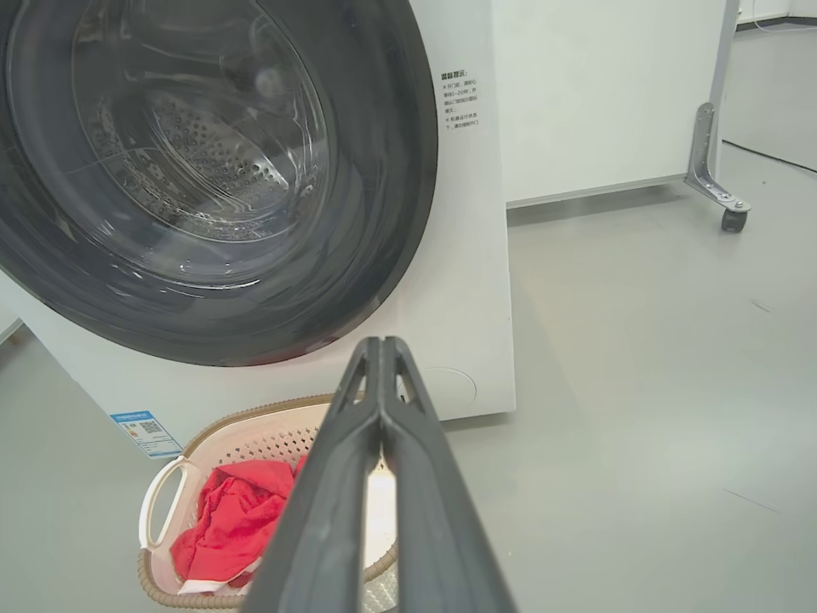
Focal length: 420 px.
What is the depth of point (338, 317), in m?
0.469
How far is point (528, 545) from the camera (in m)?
0.497
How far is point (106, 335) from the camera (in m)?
0.491
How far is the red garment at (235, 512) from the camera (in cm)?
46.7
